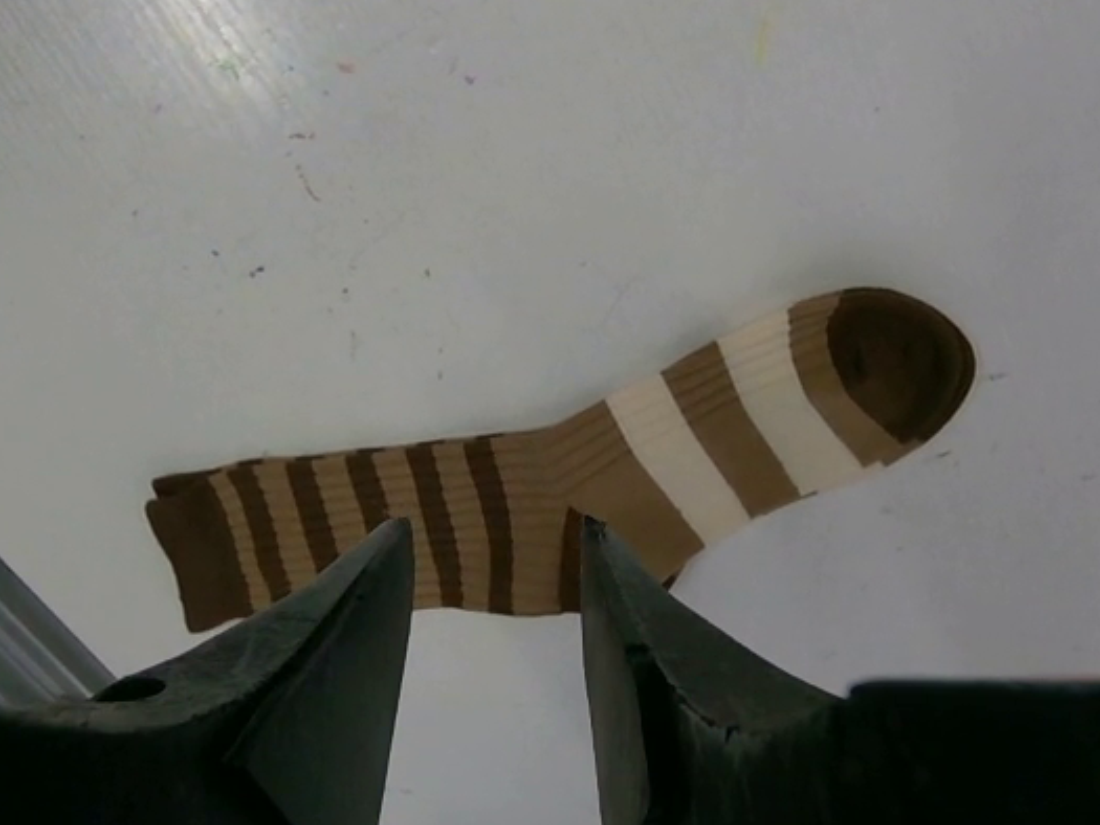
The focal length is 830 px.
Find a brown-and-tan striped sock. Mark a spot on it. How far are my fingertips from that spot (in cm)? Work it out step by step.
Where the fingertips would meet: at (494, 540), depth ~ 14.9 cm
Brown-and-tan striped sock: at (830, 388), depth ~ 30.0 cm
Ahead = object depth - fingertip depth = 30.0 - 14.9 = 15.1 cm
Right of the fingertips ~ 11.7 cm
Down from the fingertips ~ -3.7 cm
Straight-line distance = sqrt(ahead**2 + right**2 + down**2) = sqrt(15.1**2 + 11.7**2 + (-3.7)**2) = 19.5 cm
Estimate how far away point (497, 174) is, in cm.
28.5
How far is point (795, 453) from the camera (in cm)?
31.6
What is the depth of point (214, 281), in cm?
30.5
